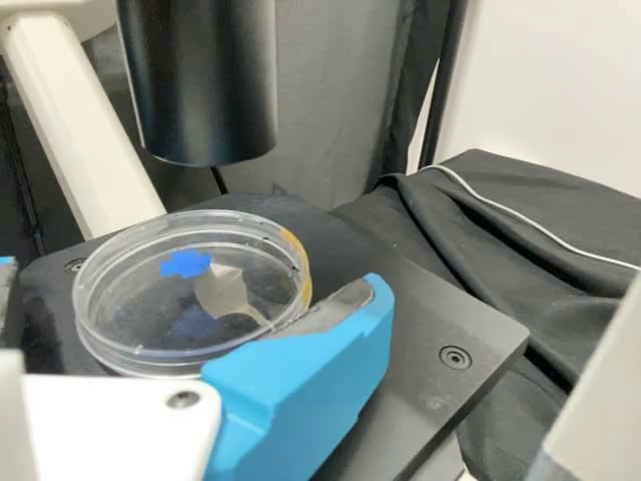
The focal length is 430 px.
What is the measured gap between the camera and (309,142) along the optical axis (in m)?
0.898

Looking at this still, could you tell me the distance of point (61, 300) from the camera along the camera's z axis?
198 mm

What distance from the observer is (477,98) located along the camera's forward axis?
0.903 meters

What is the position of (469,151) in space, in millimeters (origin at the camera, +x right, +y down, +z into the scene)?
(278, -171, 844)

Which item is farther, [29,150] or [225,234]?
[29,150]

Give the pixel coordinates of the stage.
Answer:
[401, 301]

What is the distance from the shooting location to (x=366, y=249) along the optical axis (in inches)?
9.44

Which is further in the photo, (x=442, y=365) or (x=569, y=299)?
(x=569, y=299)

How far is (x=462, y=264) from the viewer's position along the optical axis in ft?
1.775

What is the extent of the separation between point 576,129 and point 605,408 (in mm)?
860

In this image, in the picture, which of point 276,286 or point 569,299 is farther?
point 569,299

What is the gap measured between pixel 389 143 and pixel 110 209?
827 millimetres

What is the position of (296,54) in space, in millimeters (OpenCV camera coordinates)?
(-50, -338, 798)

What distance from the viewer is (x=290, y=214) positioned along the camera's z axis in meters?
0.267

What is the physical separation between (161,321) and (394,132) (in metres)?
0.893

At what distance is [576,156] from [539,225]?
27.9cm

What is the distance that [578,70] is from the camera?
2.474 feet

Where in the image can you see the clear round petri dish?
(190, 341)

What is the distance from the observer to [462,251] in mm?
570
